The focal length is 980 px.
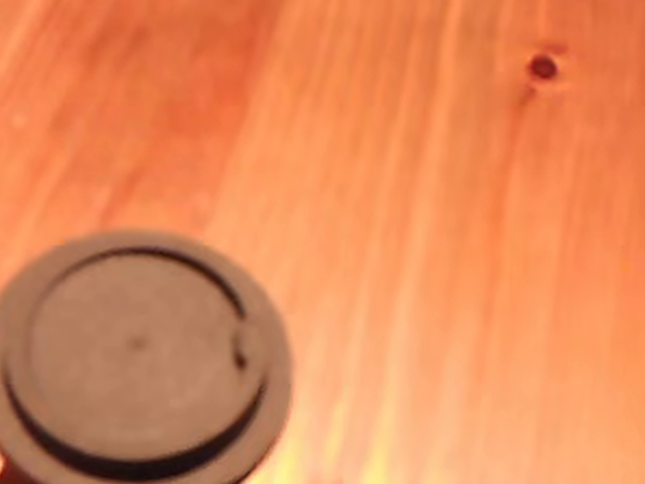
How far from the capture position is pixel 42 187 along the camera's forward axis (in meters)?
0.165

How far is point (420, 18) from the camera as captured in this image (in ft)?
0.675

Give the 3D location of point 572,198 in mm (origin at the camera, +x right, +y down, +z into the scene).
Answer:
(44, -7, 185)

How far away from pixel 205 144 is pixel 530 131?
62mm

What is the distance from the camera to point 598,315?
0.171 m

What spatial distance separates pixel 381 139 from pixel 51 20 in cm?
6.6

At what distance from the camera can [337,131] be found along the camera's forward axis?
7.27 inches

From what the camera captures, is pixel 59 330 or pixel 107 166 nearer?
pixel 59 330

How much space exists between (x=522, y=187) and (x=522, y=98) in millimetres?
22

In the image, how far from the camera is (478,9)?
0.690ft

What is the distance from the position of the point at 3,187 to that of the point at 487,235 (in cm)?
8.4

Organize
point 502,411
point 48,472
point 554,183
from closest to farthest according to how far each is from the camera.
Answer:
point 48,472
point 502,411
point 554,183

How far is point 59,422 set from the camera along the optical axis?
0.099 meters

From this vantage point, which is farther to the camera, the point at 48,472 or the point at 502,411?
the point at 502,411

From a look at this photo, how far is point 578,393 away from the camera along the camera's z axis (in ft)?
0.530

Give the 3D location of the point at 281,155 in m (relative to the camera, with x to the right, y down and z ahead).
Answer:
(-0.008, -0.015, 0.179)

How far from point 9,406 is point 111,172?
0.074m

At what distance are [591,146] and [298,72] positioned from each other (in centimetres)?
5.6

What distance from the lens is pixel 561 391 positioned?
0.529 feet

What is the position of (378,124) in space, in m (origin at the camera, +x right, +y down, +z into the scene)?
(0.010, -0.021, 0.187)

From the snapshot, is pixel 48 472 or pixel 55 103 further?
pixel 55 103

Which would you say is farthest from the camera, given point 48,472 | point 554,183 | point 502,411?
point 554,183

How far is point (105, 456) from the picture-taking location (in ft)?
0.319
